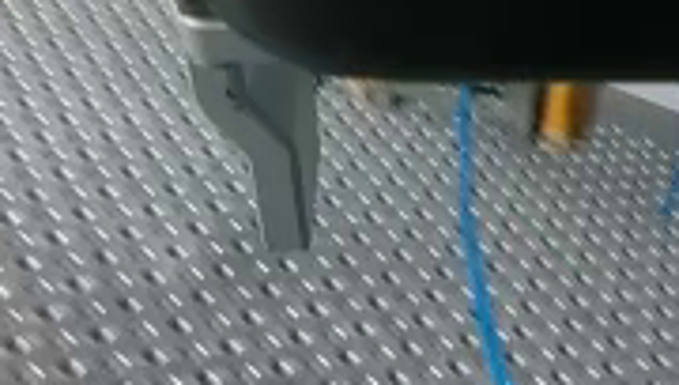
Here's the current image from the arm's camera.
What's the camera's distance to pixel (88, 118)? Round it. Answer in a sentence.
I'd estimate 53 cm.
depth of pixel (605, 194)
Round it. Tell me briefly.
Roughly 60 cm from the viewpoint.
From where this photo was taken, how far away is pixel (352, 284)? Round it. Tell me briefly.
Around 47 cm.
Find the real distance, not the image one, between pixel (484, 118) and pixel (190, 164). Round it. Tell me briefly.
Estimated: 19 cm.
